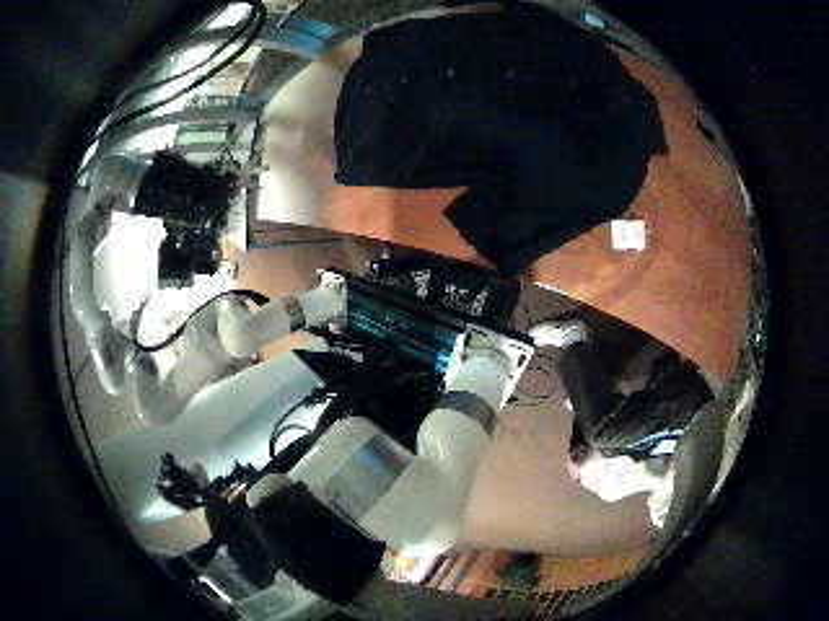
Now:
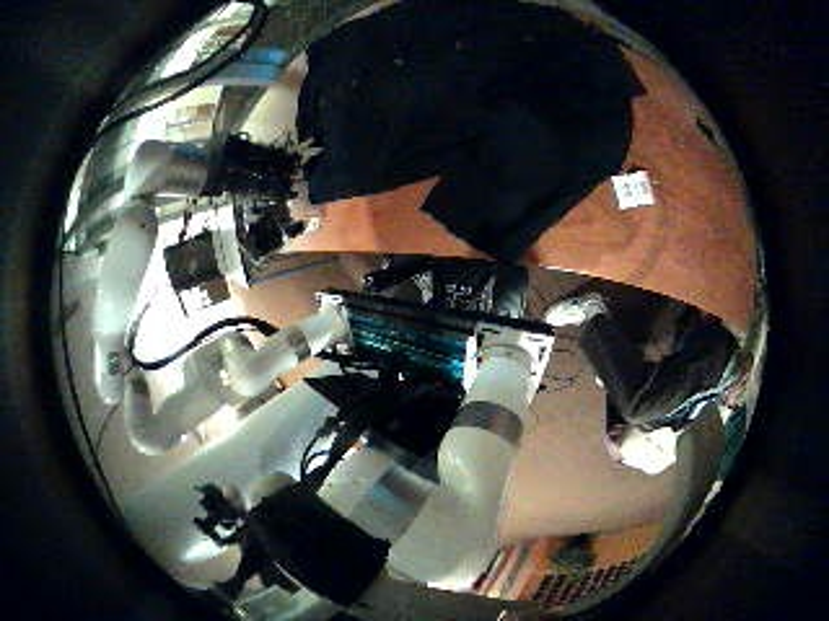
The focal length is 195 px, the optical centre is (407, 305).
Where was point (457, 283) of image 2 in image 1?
[455, 285]
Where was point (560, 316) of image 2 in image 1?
[543, 336]
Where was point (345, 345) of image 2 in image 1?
[338, 324]
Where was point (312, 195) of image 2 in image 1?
[339, 176]
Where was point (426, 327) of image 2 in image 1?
[419, 319]
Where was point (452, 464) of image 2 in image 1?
[430, 443]
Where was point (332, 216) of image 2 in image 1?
[357, 200]
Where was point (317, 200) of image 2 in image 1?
[345, 182]
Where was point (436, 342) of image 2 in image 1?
[426, 335]
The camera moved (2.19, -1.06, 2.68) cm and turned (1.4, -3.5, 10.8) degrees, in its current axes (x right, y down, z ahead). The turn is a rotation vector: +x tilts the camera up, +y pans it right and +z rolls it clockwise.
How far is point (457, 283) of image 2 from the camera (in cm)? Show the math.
In image 1: (455, 285)
Lens distortion: small
Corrected for the turn = (455, 285) rotated by (-1.4, 3.5, -10.8) degrees = (463, 280)
Disparity in x = 463 - 457 = 6 px, too small to triangulate
Estimated depth ≈ 37.6 cm
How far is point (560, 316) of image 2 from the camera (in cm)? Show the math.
In image 1: (543, 336)
Lens distortion: too large to triangulate
Estimated depth ≈ 75.9 cm
